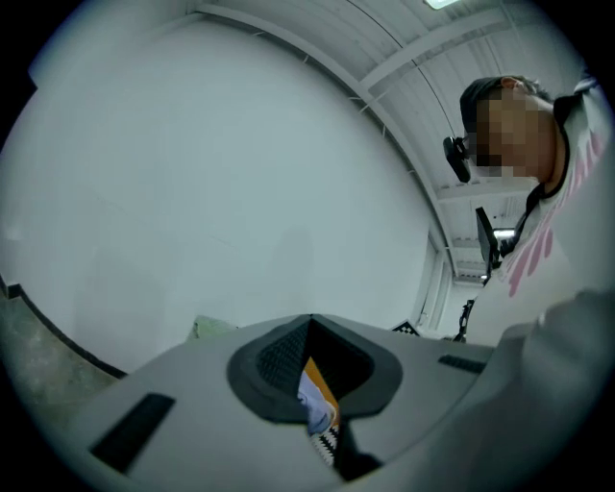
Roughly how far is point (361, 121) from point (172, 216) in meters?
1.572

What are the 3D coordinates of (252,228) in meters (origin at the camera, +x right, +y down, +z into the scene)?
(-0.246, -0.070, 0.630)

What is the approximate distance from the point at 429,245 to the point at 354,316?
2.413 meters

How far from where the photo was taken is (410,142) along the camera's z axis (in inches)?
48.86

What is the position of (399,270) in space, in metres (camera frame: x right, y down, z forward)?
(0.919, 0.267, 1.290)

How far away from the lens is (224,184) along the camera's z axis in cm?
55.6

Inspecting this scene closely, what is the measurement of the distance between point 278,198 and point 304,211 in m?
0.156

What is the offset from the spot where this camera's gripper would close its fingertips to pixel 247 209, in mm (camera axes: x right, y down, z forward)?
(-274, -210, 507)

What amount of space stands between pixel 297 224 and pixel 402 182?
1381mm

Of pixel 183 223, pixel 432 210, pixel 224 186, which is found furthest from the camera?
pixel 432 210

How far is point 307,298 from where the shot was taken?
0.777 m

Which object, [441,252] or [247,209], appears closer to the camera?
[247,209]

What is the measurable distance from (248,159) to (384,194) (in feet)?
3.656

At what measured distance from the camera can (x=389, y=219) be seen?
119.0 centimetres

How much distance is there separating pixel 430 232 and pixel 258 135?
9.502 feet

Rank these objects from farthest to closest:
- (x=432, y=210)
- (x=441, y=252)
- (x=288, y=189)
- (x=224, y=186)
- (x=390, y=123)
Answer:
1. (x=441, y=252)
2. (x=432, y=210)
3. (x=390, y=123)
4. (x=288, y=189)
5. (x=224, y=186)

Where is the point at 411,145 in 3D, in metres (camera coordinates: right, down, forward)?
(1.181, -1.107, 1.238)

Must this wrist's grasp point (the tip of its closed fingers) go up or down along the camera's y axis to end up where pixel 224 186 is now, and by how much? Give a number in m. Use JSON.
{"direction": "up", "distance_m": 0.300}

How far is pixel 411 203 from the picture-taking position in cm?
146.0

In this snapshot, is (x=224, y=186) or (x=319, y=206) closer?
(x=224, y=186)

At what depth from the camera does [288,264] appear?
720 millimetres

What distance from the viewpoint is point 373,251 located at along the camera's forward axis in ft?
3.492

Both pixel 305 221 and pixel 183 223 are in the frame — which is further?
pixel 305 221

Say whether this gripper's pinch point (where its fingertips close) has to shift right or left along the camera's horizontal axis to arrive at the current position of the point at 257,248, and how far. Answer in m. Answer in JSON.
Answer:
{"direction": "left", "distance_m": 0.235}

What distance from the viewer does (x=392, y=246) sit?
121.3 cm

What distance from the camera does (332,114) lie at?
0.887 metres

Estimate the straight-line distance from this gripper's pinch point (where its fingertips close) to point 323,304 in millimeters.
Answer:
789
